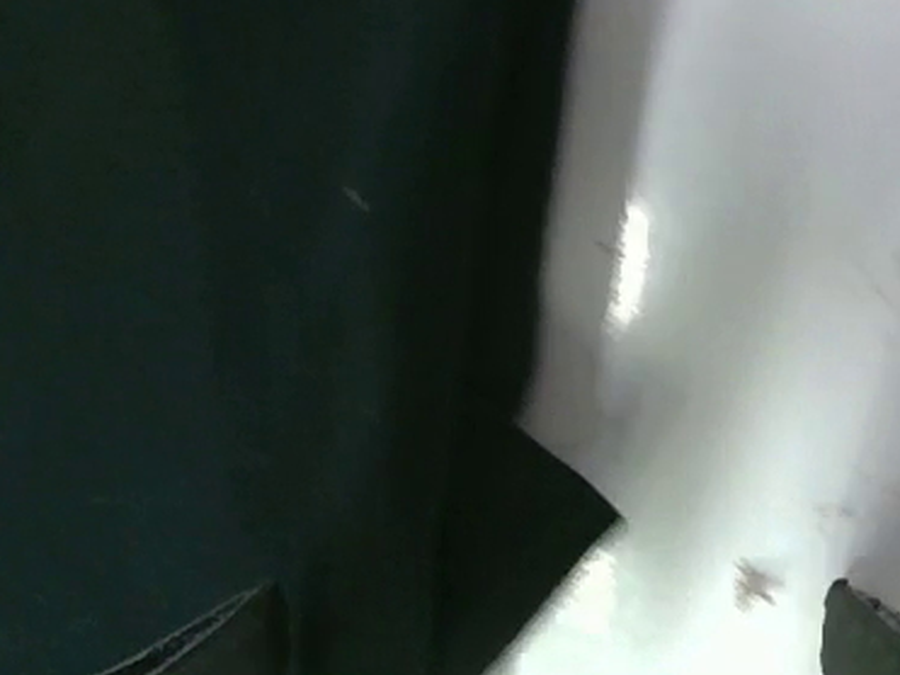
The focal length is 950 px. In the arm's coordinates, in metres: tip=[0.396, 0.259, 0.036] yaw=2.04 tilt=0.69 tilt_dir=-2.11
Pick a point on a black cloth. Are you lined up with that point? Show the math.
Black cloth: pixel (173, 180)
Where the gripper would land, going straight down: (599, 568)
Offset right in the picture ≈ -0.069 m
Offset up in the picture ≈ 0.066 m
Picture right, in the arm's axes = (cos(yaw), sin(yaw)) = (cos(2.04), sin(2.04)) = (-0.452, 0.892)
Picture up, in the arm's axes = (-sin(yaw), cos(yaw)) = (-0.892, -0.452)
Move = offset right · picture right + offset up · picture up = -0.069 · (-0.452, 0.892) + 0.066 · (-0.892, -0.452) = (-0.028, -0.091) m
New position = tip + move = (0.396, 0.259) + (-0.028, -0.091) = (0.368, 0.168) m
Distance to move = √((-0.028)² + (-0.091)²) = 0.095 m
Lined up (within 0.02 m)? 0.095 ≥ 0.02, so no
